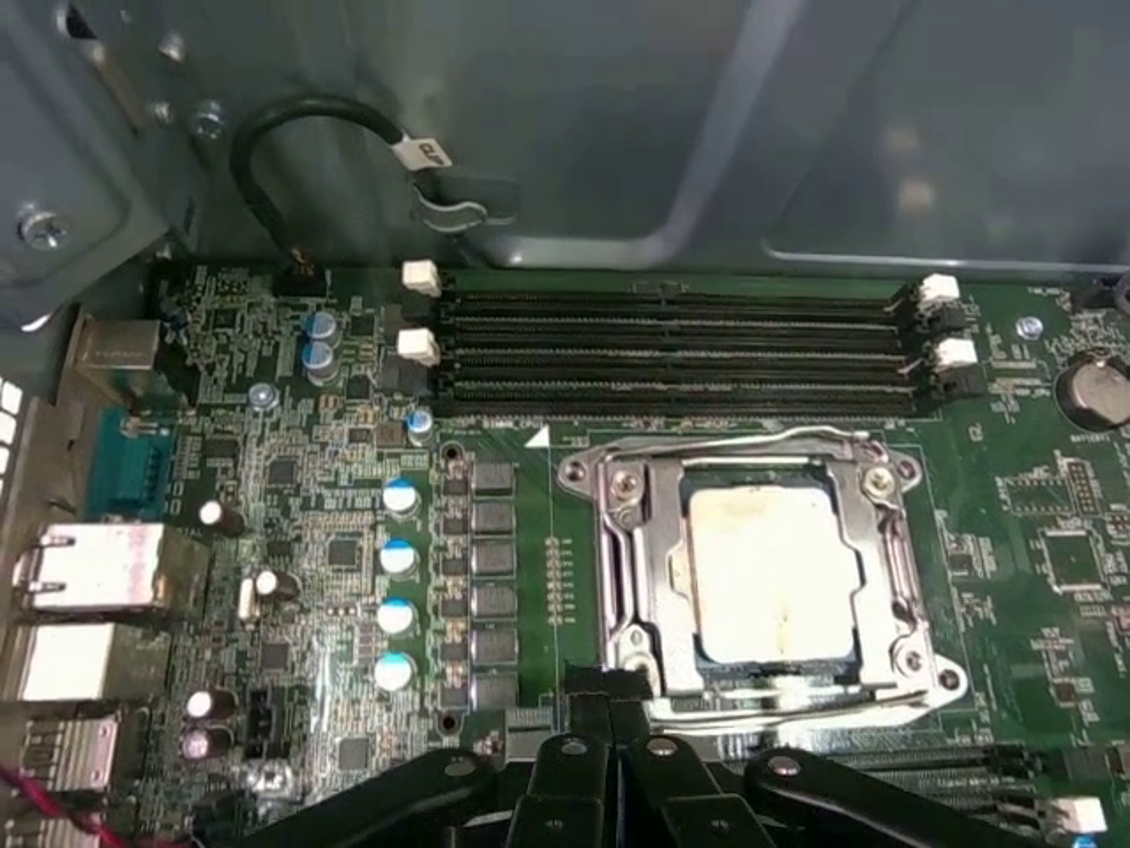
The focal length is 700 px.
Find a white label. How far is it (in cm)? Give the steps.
Pixel: (421, 154)
Edge pixels: (396, 154), (447, 154)
Size in pixels = 447 − 396 = 51 px
Physical size ≈ 1.2 cm
Depth = focal length × physical size / size in pixels = 700 × 1.2 / 51 = 16.5 cm
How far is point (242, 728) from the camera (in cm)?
15.2
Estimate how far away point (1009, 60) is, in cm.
14.6
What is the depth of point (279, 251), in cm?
18.4
